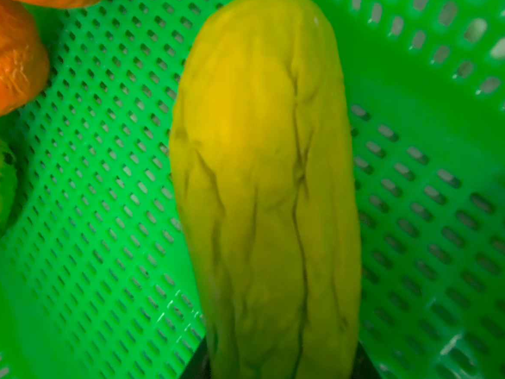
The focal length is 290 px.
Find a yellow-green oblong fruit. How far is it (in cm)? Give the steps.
Pixel: (260, 141)
Edges: (181, 222), (355, 206)
Size in the image = sqrt((355 - 181)^2 + (222 - 206)^2) = 175 px
Physical size: about 4.3 cm
Depth = focal length * physical size / size in the image = 290 * 4.3 / 175 = 7.1 cm
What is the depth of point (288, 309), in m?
0.064
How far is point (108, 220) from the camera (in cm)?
13.7
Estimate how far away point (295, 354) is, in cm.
6.5
